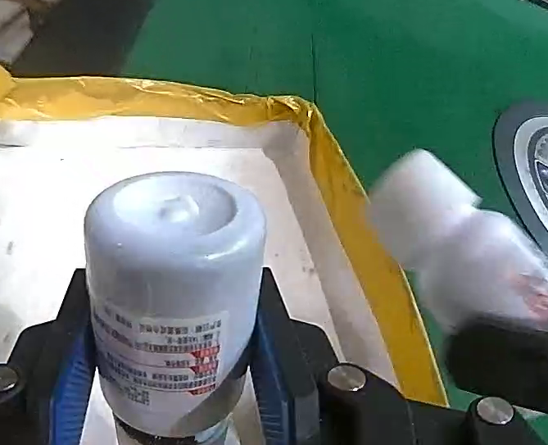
Give a pixel on a white labelled bottle, and its distance along the optical axis in millimetres.
(171, 303), 87 mm
depth from camera for the spot at (377, 351)
around 215 mm
Give the pixel coordinates of a yellow-taped tray.
(114, 98)
Please report the distance between the lens and the spot at (345, 141).
around 315 mm
